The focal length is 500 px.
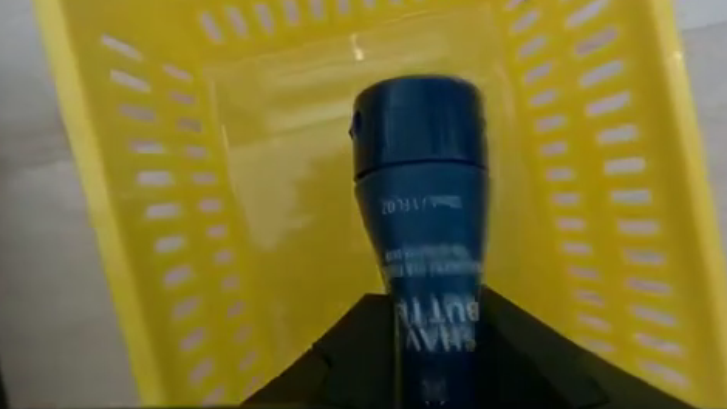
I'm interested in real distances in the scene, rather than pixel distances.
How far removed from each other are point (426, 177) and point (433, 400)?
1.42 inches

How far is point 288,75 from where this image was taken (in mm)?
151

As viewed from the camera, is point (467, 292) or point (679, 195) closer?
point (467, 292)

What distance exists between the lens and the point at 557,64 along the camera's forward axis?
0.134m

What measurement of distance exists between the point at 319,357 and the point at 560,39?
0.105 metres

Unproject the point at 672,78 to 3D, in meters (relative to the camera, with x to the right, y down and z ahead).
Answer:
(0.063, -0.026, 0.099)

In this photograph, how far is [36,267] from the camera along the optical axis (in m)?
0.152

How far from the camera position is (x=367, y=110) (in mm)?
91

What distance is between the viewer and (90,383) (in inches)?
5.98

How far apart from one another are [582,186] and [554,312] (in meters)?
0.042

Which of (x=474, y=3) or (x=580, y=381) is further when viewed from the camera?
(x=474, y=3)

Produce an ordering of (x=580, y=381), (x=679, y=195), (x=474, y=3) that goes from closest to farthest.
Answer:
(x=580, y=381) → (x=679, y=195) → (x=474, y=3)

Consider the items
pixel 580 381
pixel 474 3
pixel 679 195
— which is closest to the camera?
pixel 580 381

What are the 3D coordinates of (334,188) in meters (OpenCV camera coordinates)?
(-0.009, -0.005, 0.153)

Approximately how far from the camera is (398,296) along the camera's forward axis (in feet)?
0.272

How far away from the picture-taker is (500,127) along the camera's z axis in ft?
0.492

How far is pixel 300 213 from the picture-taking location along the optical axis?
15.3cm

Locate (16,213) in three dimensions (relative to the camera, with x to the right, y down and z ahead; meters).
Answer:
(-0.103, 0.003, 0.151)

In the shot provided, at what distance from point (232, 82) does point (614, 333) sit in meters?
0.130

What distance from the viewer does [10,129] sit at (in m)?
0.150

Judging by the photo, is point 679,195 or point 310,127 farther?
point 310,127

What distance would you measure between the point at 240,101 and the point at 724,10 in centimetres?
14.8

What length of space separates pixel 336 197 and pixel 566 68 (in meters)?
0.074
